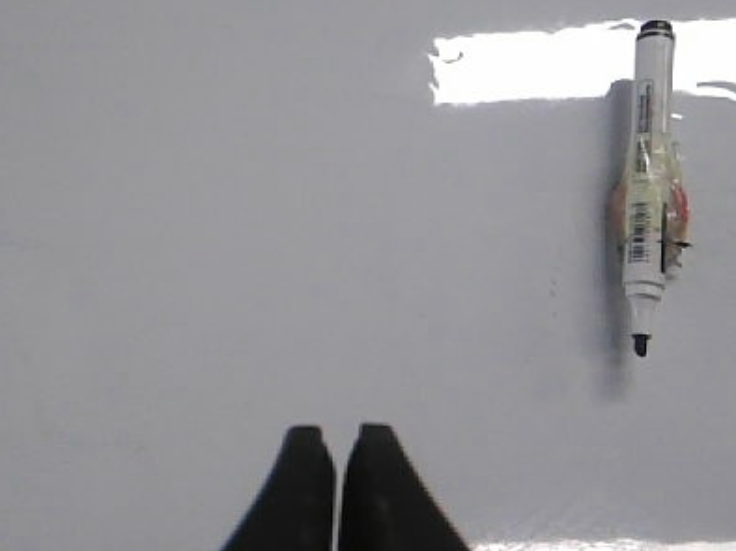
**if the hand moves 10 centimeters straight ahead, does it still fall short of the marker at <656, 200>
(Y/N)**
Y

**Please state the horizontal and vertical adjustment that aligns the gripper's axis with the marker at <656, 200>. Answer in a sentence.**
The gripper should go 122 millimeters to the right and 39 millimeters down.

